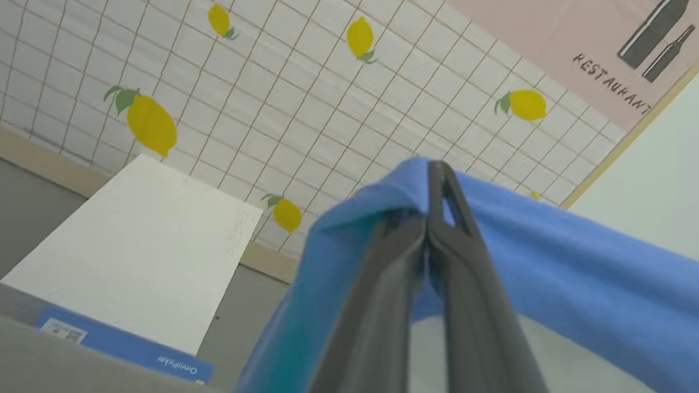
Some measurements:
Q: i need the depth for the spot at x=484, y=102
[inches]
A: 23.9in
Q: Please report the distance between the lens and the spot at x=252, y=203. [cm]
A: 75.1cm
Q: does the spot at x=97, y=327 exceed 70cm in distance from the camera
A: no
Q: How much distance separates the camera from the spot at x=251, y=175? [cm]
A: 71.8cm
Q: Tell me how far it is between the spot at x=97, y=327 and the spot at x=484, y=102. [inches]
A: 22.7in
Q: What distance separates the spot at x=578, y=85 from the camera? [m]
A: 0.579m
